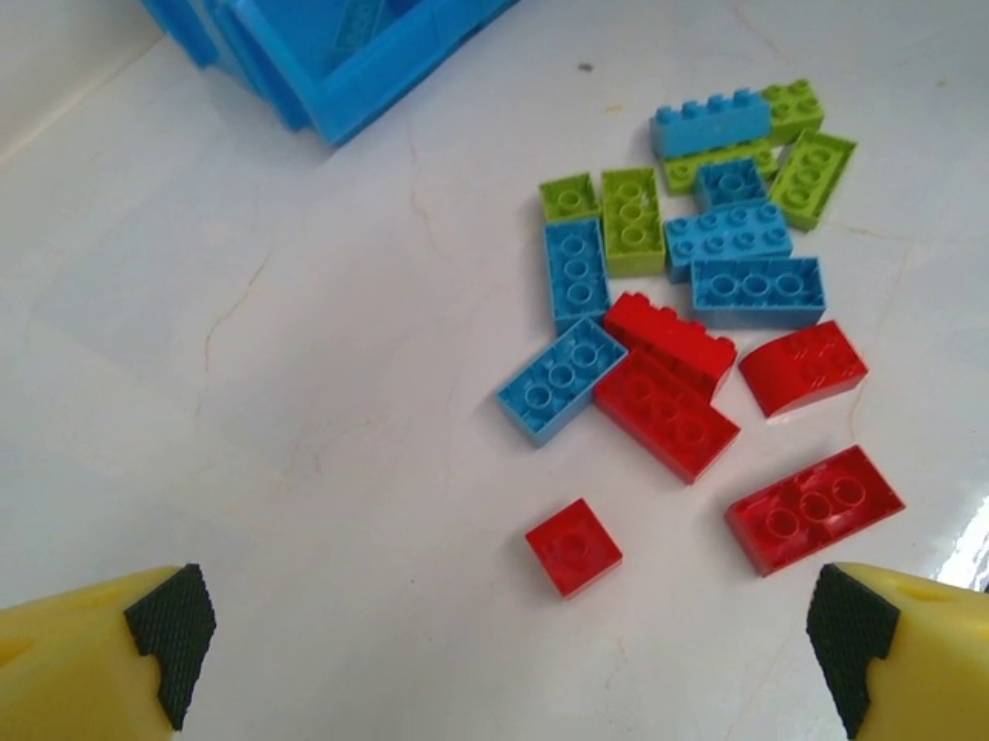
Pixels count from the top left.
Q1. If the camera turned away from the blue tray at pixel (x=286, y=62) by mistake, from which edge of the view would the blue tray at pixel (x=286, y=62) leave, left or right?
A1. Left.

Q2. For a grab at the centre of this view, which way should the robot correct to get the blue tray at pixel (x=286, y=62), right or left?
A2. Left.

